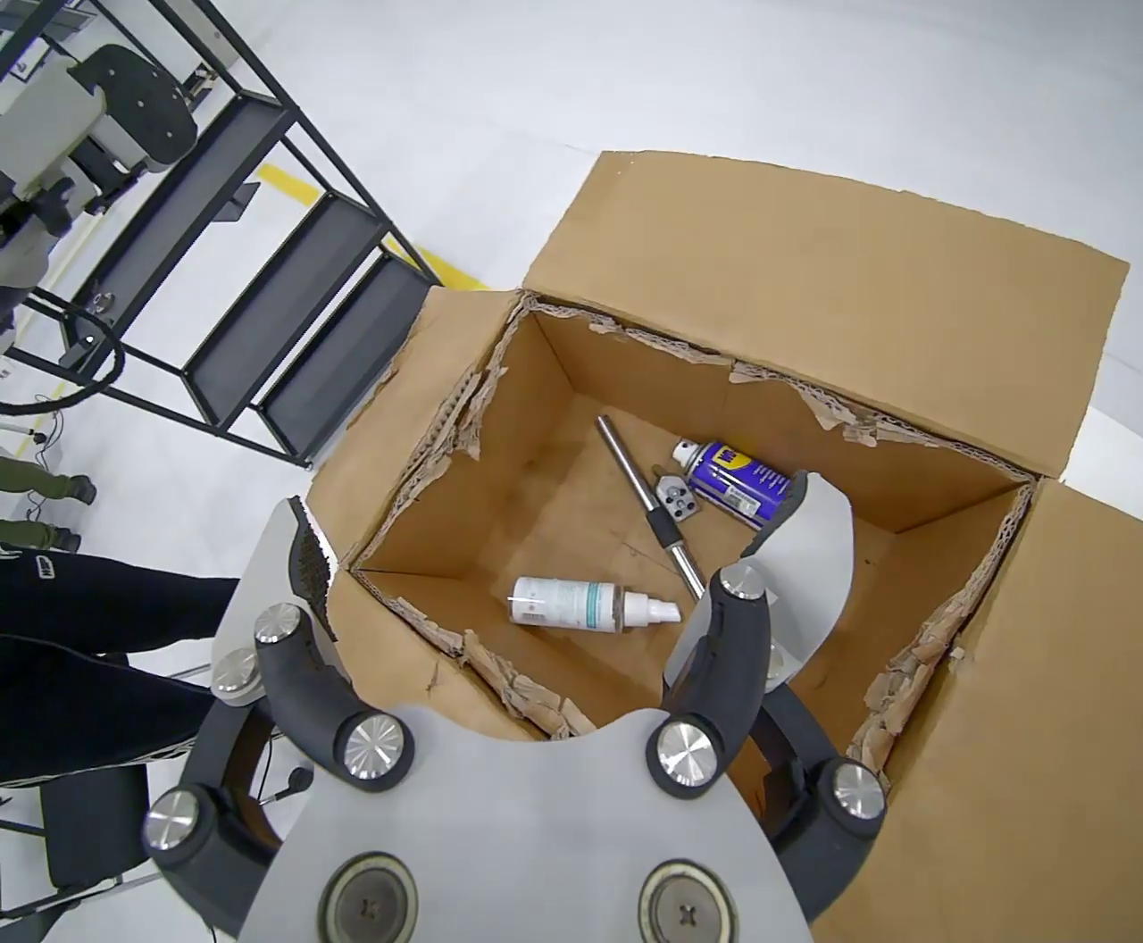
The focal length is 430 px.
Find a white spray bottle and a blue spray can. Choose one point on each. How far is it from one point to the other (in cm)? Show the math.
White spray bottle: at (582, 605), depth ≈ 34.1 cm
Blue spray can: at (736, 481), depth ≈ 32.3 cm
Difference in the image plane ≈ 15.3 cm
Depth difference = 34.1 - 32.3 = 1.8 cm
Distance = √(difference in the image plane² + depth difference²) = √(15.3² + 1.8²) = 15.4 cm
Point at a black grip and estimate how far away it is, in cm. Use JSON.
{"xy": [663, 527], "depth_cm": 35.3}
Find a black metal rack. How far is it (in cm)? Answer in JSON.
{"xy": [268, 295], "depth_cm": 123.3}
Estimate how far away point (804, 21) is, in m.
1.315
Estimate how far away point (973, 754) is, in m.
0.153
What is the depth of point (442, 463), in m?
0.303
